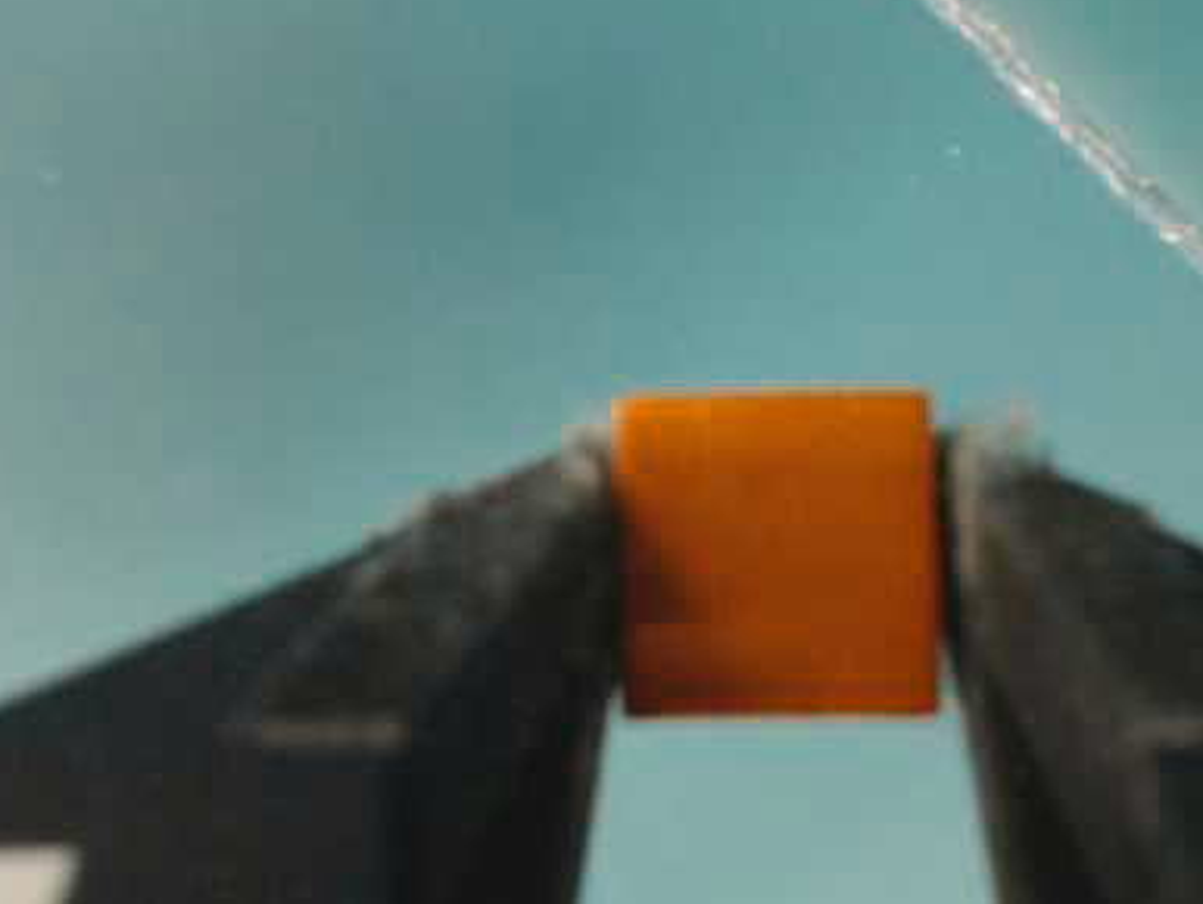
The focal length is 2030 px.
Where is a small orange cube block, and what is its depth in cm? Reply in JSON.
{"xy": [780, 512], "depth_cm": 13.9}
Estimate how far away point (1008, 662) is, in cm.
12.2
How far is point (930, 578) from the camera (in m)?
0.14
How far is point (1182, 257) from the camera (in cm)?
30.8
